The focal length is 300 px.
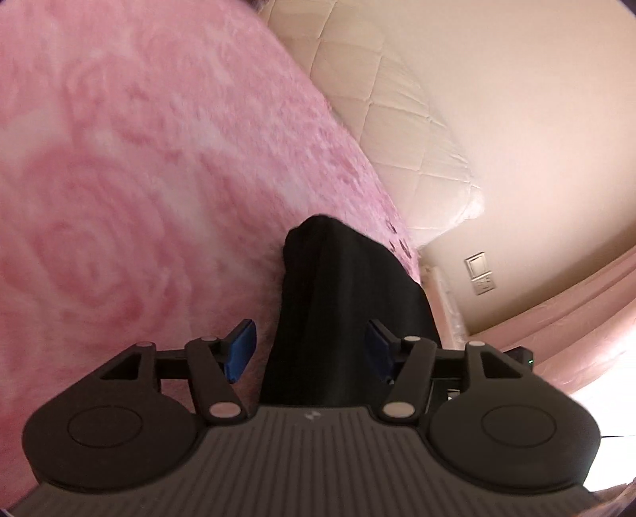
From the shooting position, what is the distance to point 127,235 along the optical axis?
0.14 meters

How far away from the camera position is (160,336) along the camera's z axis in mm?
129

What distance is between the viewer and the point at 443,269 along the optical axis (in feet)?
3.38

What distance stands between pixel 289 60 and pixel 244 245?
609 mm

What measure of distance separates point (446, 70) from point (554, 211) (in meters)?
0.63

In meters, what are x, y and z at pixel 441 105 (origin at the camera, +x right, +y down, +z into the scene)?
(0.408, -0.475, 0.811)

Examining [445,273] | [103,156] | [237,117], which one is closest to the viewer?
[103,156]

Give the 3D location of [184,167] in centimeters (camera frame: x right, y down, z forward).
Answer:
(-9.8, -6.3, 20.0)

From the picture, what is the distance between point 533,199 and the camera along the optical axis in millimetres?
832

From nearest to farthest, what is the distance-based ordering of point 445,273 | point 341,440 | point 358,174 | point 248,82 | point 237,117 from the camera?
point 341,440 < point 237,117 < point 248,82 < point 358,174 < point 445,273

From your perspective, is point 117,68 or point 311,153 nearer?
point 117,68

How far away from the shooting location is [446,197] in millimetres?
752

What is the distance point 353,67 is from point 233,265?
0.69 meters

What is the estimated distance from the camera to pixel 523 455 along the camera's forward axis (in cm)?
3.7

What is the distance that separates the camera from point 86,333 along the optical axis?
97 millimetres

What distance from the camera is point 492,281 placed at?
0.99 m

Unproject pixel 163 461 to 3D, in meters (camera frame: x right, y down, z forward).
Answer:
(-0.028, 0.039, 0.040)

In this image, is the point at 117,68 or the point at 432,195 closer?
the point at 117,68

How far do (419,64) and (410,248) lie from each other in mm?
620

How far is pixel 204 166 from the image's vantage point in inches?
8.67

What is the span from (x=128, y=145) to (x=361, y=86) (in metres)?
0.67

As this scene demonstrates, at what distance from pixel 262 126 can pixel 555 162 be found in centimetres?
101.8
